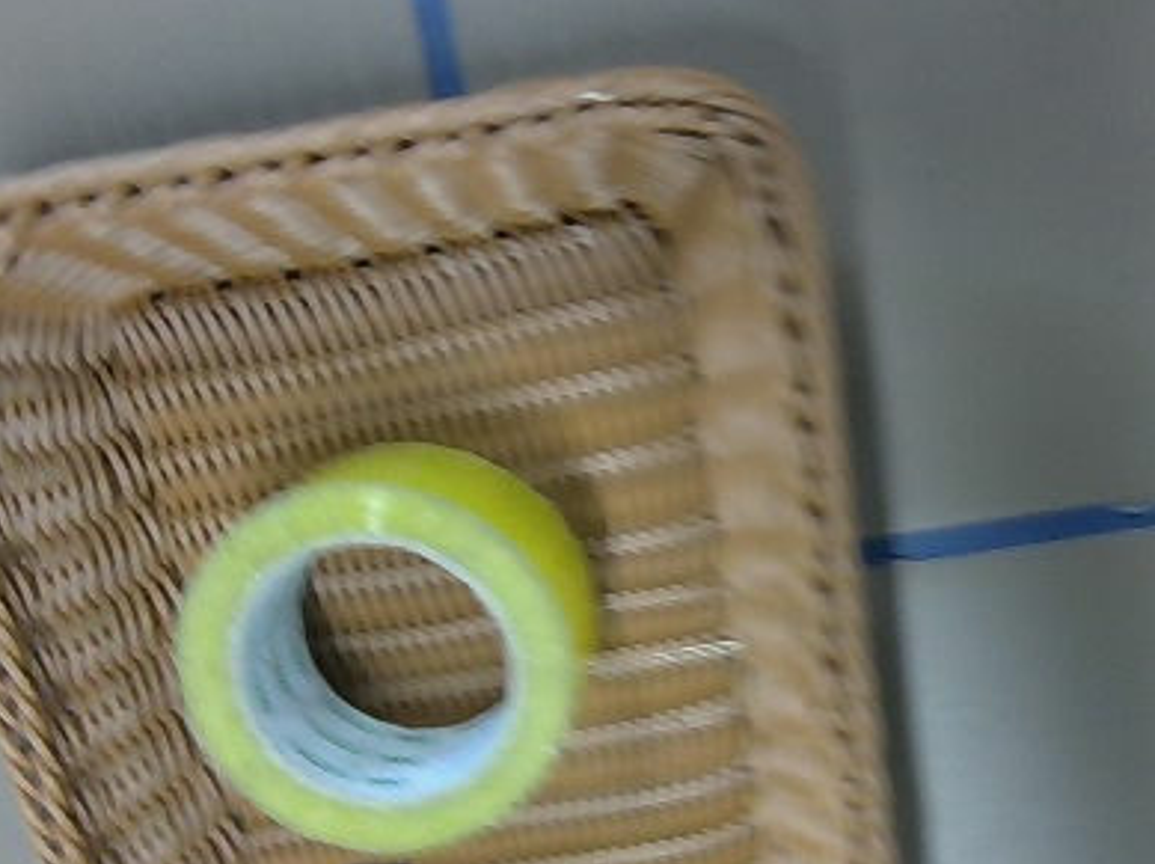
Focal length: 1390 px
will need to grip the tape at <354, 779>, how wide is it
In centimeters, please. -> To fit around the tape at <354, 779>, the fingers should spread 12.1 centimeters.
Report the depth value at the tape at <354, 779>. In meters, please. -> The depth of the tape at <354, 779> is 0.407 meters.
